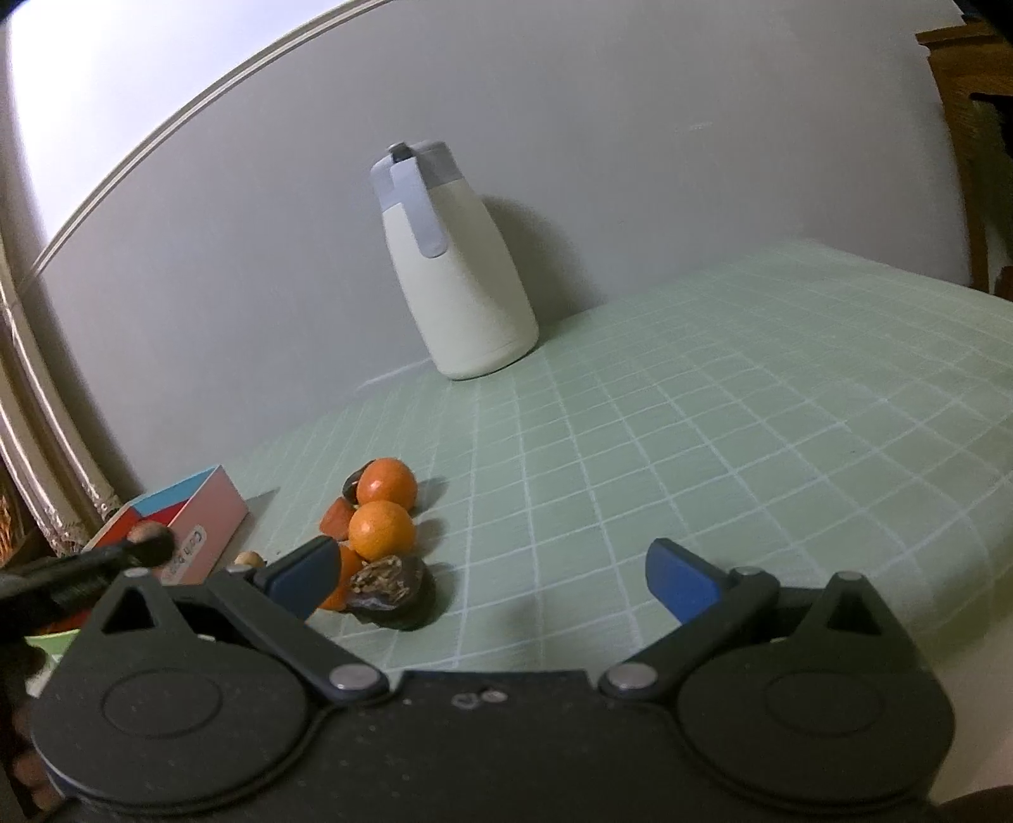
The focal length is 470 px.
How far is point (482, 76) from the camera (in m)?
0.492
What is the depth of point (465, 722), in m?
0.049
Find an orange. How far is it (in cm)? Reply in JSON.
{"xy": [381, 530], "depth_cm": 25.6}
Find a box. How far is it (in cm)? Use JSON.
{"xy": [202, 507], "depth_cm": 37.0}
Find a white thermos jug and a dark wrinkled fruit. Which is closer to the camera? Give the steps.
White thermos jug: pixel (459, 278), depth ~ 47.4 cm
Dark wrinkled fruit: pixel (392, 592), depth ~ 21.3 cm
Comparison: 21.3 < 47.4
Closer to the camera: dark wrinkled fruit
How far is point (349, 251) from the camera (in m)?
0.595
